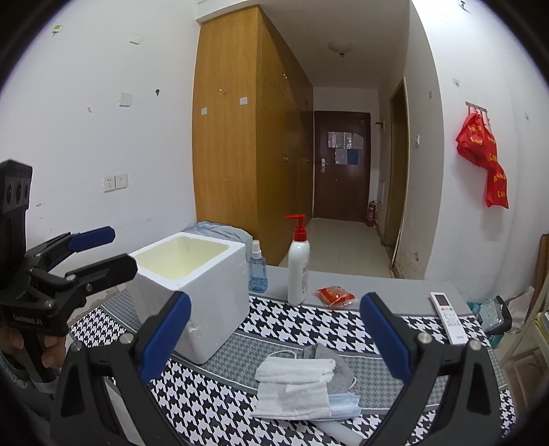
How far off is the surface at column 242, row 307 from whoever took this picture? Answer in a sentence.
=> In camera coordinates, the surface at column 242, row 307 has a depth of 388 mm.
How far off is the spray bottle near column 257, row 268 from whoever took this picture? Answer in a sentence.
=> In camera coordinates, the spray bottle near column 257, row 268 has a depth of 491 mm.
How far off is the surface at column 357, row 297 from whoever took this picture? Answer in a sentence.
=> In camera coordinates, the surface at column 357, row 297 has a depth of 463 mm.
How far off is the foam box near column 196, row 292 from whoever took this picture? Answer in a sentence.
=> In camera coordinates, the foam box near column 196, row 292 has a depth of 262 mm.
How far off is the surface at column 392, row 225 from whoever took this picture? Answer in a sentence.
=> In camera coordinates, the surface at column 392, row 225 has a depth of 2532 mm.
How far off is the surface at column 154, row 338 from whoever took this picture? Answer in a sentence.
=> In camera coordinates, the surface at column 154, row 338 has a depth of 68 mm.
